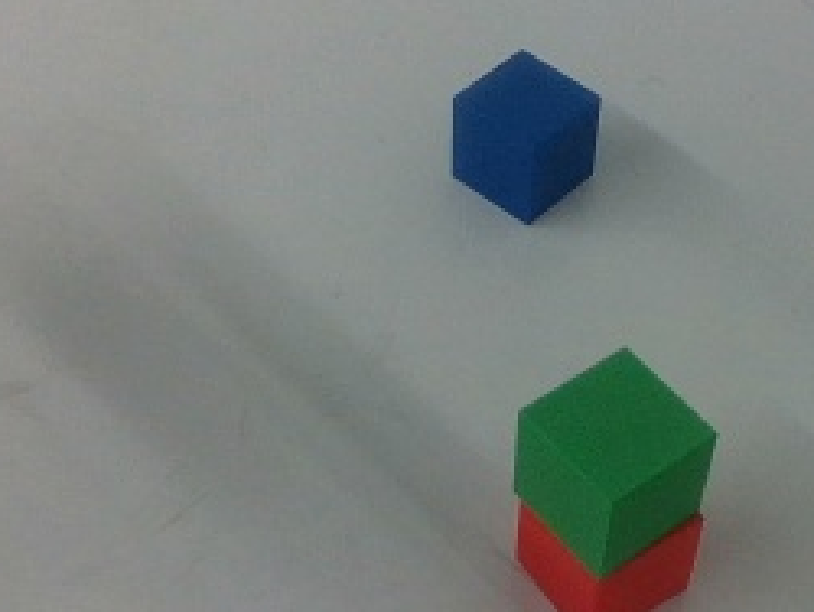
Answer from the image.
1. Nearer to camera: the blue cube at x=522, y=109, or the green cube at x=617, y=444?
the green cube
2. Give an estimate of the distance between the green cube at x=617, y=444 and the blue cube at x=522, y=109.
approx. 0.220 m
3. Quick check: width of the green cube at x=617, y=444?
approx. 0.067 m
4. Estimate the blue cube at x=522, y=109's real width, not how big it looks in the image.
approx. 0.074 m
